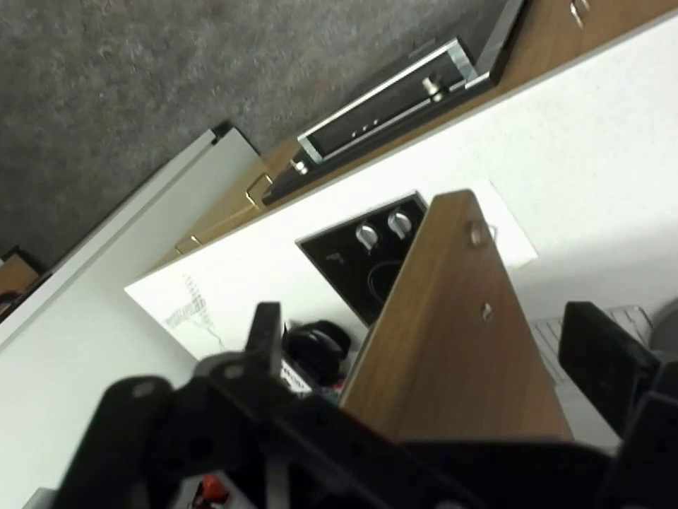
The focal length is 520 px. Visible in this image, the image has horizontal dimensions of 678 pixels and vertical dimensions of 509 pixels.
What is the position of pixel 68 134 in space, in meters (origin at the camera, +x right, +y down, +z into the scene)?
(-1.362, -0.602, 2.546)

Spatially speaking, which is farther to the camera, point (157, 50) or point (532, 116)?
point (157, 50)

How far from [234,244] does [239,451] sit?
3.482ft

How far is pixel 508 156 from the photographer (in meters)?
0.76

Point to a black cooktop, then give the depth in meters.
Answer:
(350, 259), 1.026 meters

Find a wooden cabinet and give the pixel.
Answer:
[428,353]

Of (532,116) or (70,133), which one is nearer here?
(532,116)

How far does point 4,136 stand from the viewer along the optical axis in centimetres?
277.5

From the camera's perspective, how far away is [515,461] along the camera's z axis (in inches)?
3.60

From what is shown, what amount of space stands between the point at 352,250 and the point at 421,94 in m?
0.32

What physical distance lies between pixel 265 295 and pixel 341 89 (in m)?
0.92

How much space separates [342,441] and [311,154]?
120.9 cm

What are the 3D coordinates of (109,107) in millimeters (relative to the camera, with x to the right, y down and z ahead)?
(-1045, -666, 2310)

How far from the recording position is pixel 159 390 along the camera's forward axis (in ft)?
0.35

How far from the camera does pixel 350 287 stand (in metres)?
1.08

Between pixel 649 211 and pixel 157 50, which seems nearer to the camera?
pixel 649 211

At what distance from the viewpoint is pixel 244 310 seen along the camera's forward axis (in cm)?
132.3

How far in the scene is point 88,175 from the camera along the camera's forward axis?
2.73 meters

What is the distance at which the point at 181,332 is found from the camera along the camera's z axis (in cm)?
154.2
